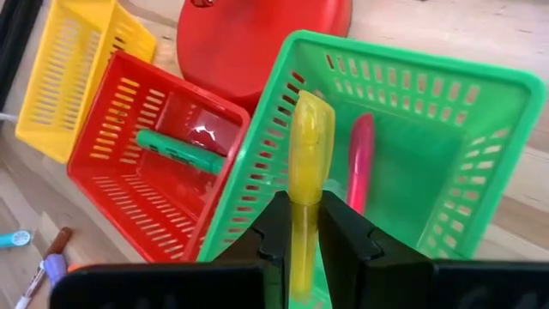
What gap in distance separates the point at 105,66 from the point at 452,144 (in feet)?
0.903

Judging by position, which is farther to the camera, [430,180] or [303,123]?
[430,180]

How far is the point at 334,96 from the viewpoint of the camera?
18.6 centimetres

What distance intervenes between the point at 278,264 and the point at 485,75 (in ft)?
0.349

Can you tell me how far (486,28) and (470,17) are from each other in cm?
1.2

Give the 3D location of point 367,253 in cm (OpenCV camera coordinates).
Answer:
(1.9, 2.2, 6.0)

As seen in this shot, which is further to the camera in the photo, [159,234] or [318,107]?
[159,234]

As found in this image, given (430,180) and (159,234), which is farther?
(159,234)

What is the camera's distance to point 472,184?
119mm

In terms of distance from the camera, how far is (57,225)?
32.9cm

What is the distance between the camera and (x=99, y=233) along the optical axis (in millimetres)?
290

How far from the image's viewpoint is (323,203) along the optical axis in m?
0.092

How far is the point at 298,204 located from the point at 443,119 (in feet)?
0.335

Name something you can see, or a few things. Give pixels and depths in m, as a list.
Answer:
- green marker (178, 150): 0.227 m
- yellow marker (310, 146): 0.093 m
- pink marker (361, 162): 0.168 m

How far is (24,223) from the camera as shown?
365 mm

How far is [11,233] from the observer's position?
1.142 ft

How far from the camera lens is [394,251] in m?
0.061

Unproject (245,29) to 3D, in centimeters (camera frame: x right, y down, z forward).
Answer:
(-2.5, -9.2, 20.3)
